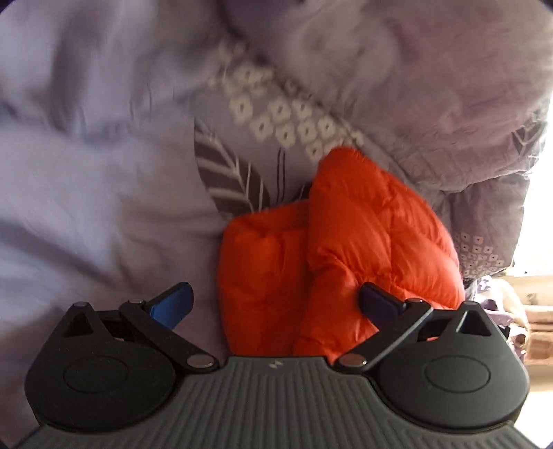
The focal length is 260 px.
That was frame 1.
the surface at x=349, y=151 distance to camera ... 17.3 cm.
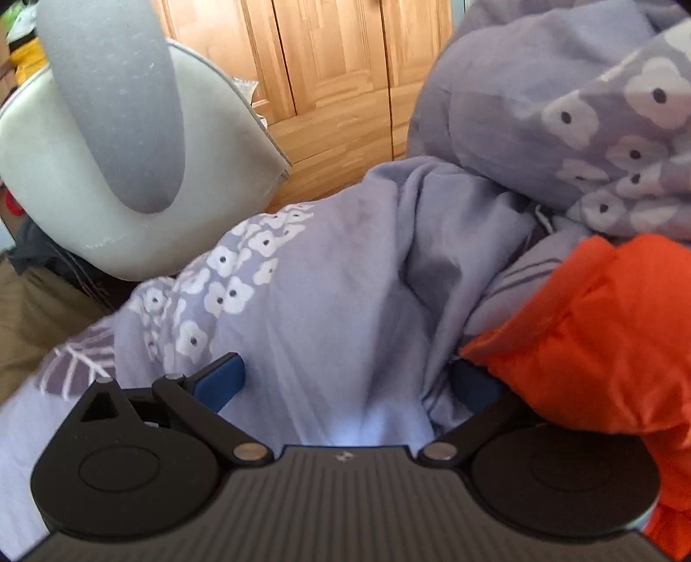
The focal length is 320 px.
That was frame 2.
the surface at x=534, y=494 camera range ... 4.4 cm.
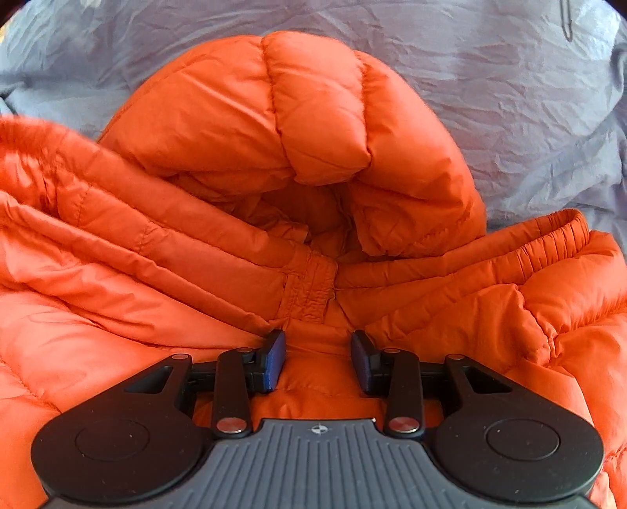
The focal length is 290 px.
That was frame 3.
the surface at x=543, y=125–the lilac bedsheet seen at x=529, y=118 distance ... 1.4 cm.
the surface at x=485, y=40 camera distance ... 13.6 cm.
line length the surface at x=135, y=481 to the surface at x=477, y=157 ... 25.0 cm.
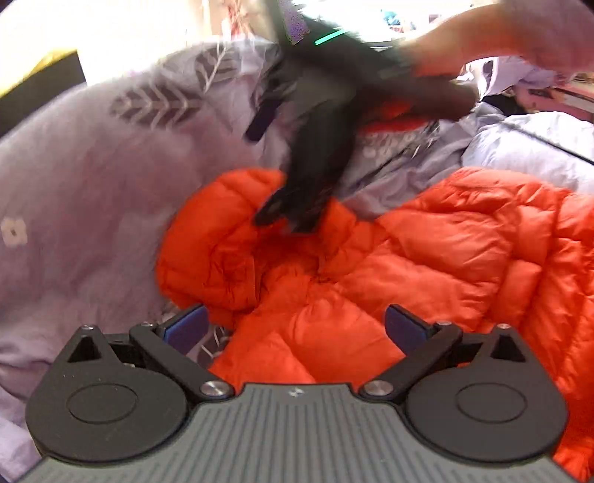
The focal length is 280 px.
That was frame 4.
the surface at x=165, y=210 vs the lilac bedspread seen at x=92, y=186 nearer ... The lilac bedspread seen at x=92, y=186.
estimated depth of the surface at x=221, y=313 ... 28.8 cm.
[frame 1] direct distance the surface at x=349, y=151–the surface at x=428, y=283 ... 10.7 cm.
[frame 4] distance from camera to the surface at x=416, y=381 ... 6.4 cm.
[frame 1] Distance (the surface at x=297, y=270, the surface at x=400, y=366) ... 10.5 cm.
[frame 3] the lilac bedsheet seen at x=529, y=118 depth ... 15.7 cm.
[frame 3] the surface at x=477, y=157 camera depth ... 19.0 cm.
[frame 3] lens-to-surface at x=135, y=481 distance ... 3.4 cm.
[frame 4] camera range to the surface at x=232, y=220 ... 27.6 cm.
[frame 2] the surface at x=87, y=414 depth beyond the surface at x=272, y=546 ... 2.9 cm.
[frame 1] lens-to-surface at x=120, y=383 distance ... 4.7 cm.
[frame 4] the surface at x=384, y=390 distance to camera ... 6.0 cm.
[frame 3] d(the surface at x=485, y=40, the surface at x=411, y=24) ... 5.5 cm.
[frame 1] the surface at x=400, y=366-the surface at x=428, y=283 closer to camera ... The surface at x=400, y=366.
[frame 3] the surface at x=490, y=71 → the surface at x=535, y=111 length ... 4.6 cm.
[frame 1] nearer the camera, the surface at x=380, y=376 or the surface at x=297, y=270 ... The surface at x=380, y=376.
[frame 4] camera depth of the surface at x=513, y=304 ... 16.5 cm.
